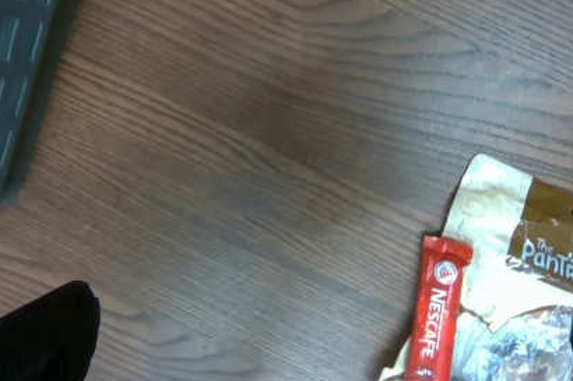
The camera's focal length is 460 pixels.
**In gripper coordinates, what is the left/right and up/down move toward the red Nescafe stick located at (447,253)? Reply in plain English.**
You'd move 80 mm right and 128 mm down.

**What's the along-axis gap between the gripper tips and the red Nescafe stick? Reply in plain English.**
Looks like 174 mm.

